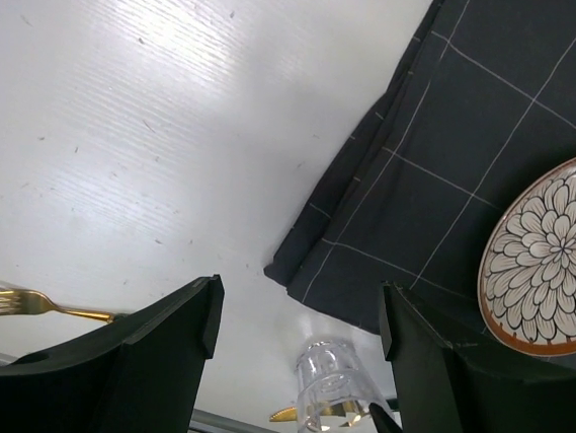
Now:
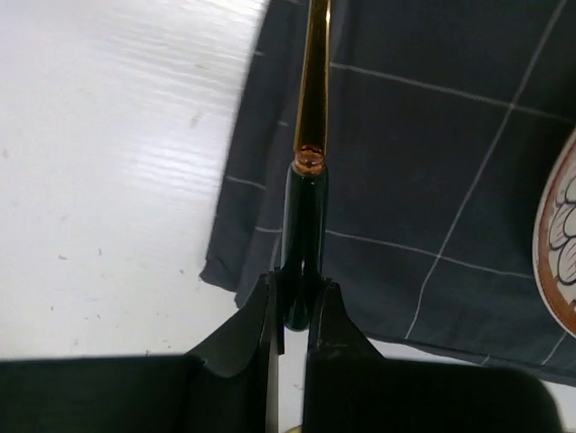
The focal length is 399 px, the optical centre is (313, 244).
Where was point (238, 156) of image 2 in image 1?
[320, 193]
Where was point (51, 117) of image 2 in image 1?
[205, 142]
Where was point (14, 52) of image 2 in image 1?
[202, 100]
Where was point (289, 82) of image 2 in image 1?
[366, 157]
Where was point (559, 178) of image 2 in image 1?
[496, 235]
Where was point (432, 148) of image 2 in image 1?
[429, 209]
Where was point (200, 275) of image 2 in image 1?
[264, 269]
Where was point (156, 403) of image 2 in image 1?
on the gripper
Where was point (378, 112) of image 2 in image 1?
[407, 183]
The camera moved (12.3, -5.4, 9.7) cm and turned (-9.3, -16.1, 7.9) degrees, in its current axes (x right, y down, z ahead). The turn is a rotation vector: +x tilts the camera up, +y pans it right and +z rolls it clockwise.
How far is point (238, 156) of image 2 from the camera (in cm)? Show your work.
Same point in image 1: (320, 193)
Lens distortion: small
Corrected for the turn = (320, 193) rotated by (9.3, 16.1, -7.9) degrees = (425, 112)
Shift in x = 425 - 238 = 187 px
Pixels from centre = 425 - 313 = 112 px
Depth = (focal length * move right - pixels from centre * move ahead) / shift = (399 * 12.3 - 112 * 9.7) / 187 = (4907.7 - 1086.4) / 187 = 3821.3 / 187 = 20.4 cm
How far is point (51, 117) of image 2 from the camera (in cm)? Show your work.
Same point in image 1: (205, 142)
Lens distortion: small
Corrected for the turn = (205, 142) rotated by (9.3, 16.1, -7.9) degrees = (299, 84)
Shift in x = 299 - 51 = 248 px
Pixels from centre = 299 - 313 = -14 px
Depth = (focal length * move right - pixels from centre * move ahead) / shift = (399 * 12.3 - (-14) * 9.7) / 248 = (4907.7 - (-135.8)) / 248 = 5043.5 / 248 = 20.3 cm
